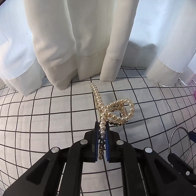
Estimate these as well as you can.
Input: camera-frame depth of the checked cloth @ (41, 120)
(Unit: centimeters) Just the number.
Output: 15.5
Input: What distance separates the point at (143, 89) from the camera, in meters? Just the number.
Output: 0.206
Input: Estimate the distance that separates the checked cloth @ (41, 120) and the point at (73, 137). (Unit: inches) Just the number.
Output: 3.0
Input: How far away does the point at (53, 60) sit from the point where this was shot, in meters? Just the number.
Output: 0.136
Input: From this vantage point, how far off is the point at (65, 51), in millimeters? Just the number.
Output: 137
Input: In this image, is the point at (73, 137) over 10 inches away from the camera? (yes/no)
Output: no
